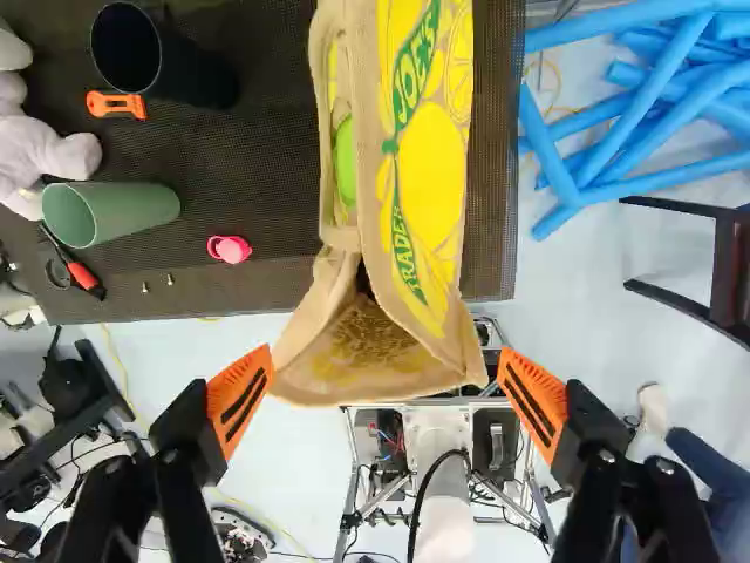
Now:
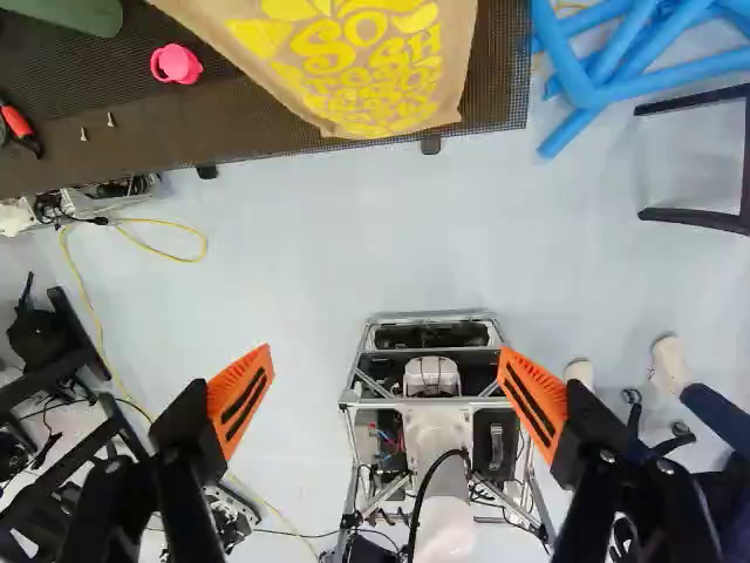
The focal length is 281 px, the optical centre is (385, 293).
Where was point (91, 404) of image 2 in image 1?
[116, 441]
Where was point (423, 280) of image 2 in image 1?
hidden
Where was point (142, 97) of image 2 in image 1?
[199, 265]
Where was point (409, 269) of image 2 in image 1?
hidden
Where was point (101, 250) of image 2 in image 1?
hidden
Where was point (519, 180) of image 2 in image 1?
hidden
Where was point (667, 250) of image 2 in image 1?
[650, 314]
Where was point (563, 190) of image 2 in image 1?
[553, 263]
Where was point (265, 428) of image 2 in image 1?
[280, 464]
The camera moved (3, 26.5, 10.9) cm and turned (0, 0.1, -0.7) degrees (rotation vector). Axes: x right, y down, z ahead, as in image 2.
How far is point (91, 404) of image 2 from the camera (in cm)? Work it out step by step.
In image 1: (116, 441)
Lens distortion: too large to triangulate
Depth ≈ 166.2 cm
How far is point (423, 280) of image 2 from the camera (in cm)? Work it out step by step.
In image 1: hidden, so can't triangulate
Depth ≈ 120.6 cm
